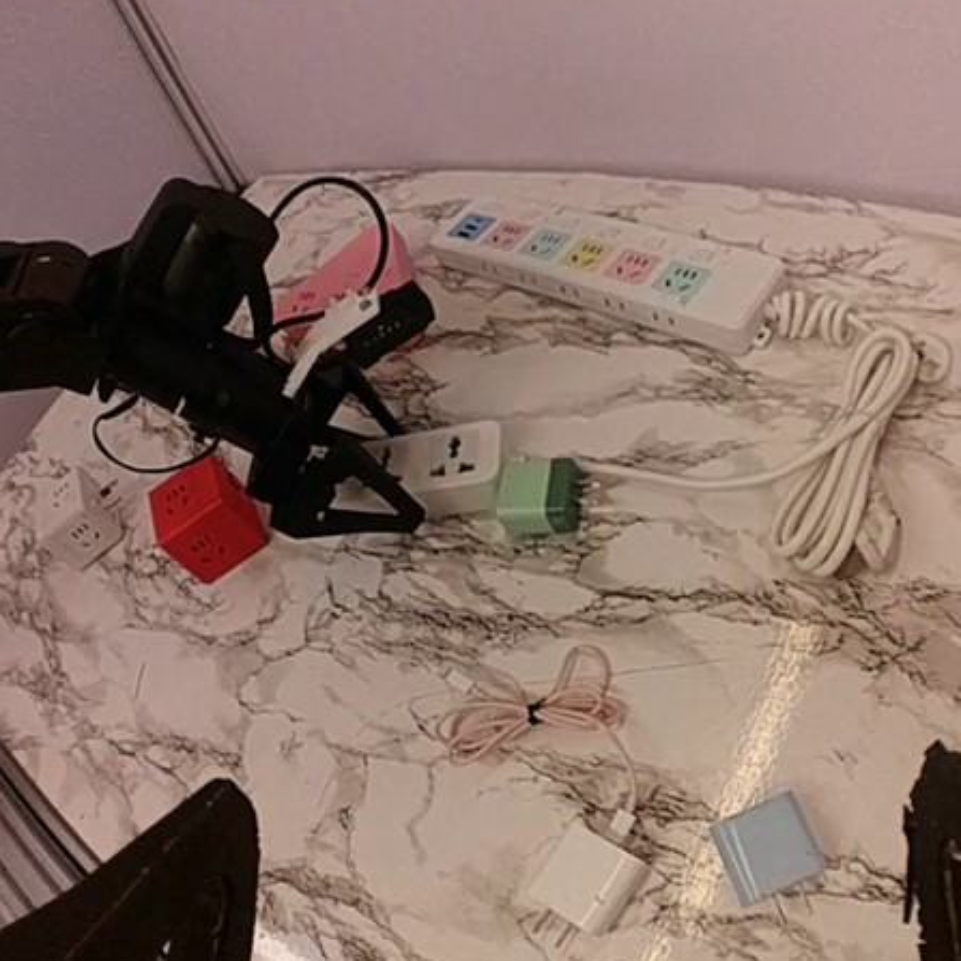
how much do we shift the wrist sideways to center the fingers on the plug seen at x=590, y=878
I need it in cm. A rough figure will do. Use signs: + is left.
-1
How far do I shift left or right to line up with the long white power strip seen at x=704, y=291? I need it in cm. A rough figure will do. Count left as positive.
-10
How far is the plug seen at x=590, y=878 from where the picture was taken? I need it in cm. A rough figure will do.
30
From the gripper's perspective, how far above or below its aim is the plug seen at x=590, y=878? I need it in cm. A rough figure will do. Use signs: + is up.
-22
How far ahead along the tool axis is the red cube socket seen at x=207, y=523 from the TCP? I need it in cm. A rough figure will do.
33
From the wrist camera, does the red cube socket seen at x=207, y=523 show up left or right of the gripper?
left
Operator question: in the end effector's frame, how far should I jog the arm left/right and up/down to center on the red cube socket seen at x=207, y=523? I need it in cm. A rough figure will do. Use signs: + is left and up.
[24, -16]
